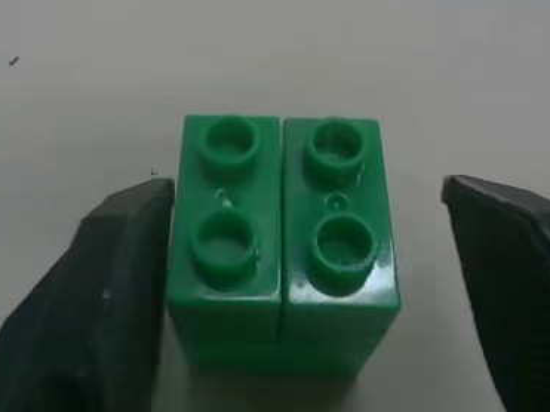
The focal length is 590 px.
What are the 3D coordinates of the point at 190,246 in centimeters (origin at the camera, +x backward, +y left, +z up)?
(-8.1, 1.2, -0.6)

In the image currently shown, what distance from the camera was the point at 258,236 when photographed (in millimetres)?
82

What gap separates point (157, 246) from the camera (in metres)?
0.092

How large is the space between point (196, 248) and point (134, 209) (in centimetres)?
1.4

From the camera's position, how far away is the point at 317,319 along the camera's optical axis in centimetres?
8.3

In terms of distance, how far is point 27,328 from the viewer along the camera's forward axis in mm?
65

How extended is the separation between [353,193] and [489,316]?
27 mm

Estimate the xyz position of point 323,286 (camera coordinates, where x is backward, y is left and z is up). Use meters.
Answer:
(-0.080, -0.006, -0.011)

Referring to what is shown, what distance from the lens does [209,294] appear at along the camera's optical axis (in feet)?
0.259

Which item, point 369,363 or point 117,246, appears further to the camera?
point 369,363

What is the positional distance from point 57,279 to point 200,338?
0.027m

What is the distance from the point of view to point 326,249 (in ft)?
0.277

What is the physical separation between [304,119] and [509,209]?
0.109ft

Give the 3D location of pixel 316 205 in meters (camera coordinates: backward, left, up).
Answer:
(-0.087, -0.006, 0.000)

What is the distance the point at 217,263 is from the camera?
7.8 centimetres

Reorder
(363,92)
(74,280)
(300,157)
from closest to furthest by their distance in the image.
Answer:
(74,280)
(300,157)
(363,92)

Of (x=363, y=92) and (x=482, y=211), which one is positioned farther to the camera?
(x=363, y=92)

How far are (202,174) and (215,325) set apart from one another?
0.075 ft

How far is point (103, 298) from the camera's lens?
0.068 meters

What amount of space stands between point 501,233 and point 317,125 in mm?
31

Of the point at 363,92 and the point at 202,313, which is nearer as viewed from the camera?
the point at 202,313

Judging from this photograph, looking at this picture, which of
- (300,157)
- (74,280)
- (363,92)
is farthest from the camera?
(363,92)

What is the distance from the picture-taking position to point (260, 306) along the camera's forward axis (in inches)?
3.14
